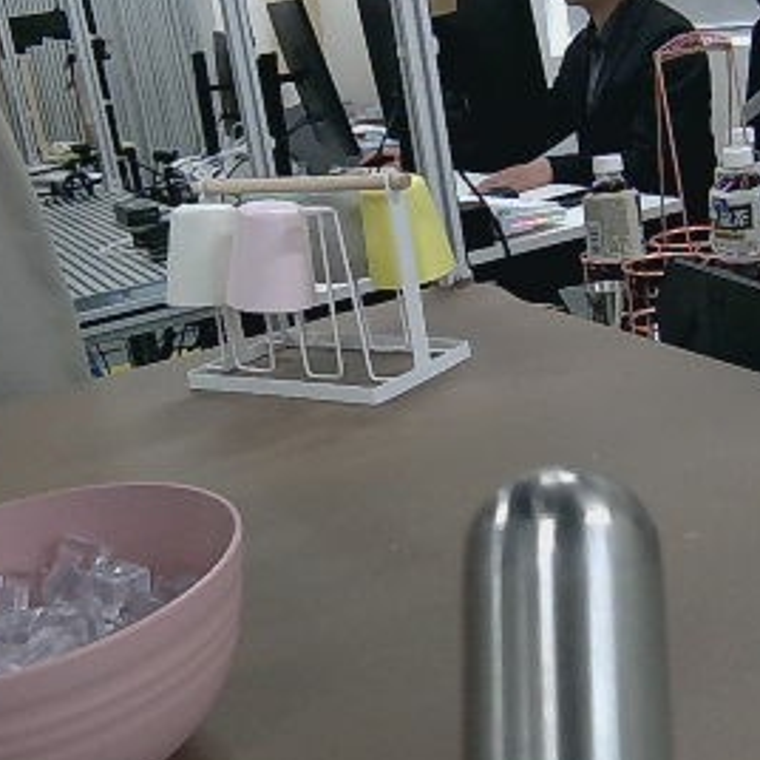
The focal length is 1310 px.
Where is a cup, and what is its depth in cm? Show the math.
Position in the image: (270, 256)
Opposite edges: (272, 202), (272, 310)
Span in pixels = 310 - 202 = 108 px
Physical span: about 9.0 cm
Depth = focal length * physical span / span in pixels = 1310 * 9.0 / 108 = 109.2 cm
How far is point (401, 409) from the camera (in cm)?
103.0
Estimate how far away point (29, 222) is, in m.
1.790
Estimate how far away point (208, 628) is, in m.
0.540
